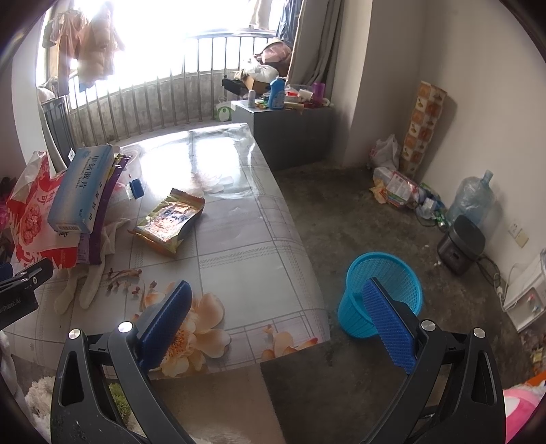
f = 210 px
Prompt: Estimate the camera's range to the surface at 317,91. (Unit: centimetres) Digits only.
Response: 111.0

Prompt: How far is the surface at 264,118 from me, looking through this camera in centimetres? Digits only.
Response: 102.0

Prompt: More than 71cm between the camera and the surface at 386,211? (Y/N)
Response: Y

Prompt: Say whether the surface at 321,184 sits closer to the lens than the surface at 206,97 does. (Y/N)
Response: Y

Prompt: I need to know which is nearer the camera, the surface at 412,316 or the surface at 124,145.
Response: surface at 412,316

